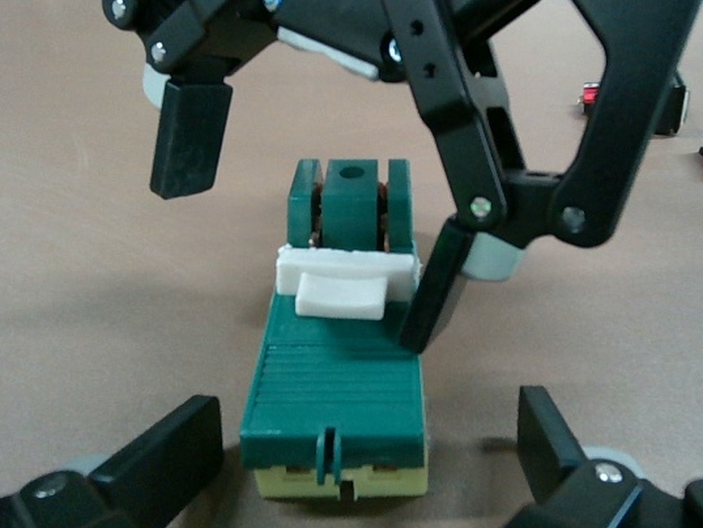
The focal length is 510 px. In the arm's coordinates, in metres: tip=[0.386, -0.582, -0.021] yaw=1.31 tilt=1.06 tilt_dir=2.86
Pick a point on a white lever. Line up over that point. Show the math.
White lever: pixel (346, 284)
Spot straight below the gripper: (366, 415)
Gap right in the picture ≈ -0.005 m
Gap up in the picture ≈ 0.002 m
Picture right, in the arm's axes = (cos(yaw), sin(yaw)) = (cos(1.31), sin(1.31)) = (0.258, 0.966)
Picture up, in the arm's axes = (-sin(yaw), cos(yaw)) = (-0.966, 0.258)
Move = gap right * picture right + gap up * picture up = -0.005 * (0.258, 0.966) + 0.002 * (-0.966, 0.258) = (-0.003, -0.004) m
Target = tip + move = (0.386, -0.582) + (-0.003, -0.004) = (0.383, -0.586) m
Length of the move = sqrt((-0.003)^2 + (-0.004)^2) = 0.005 m
Already lined up (within 0.02 m)? 0.005 < 0.02, so yes
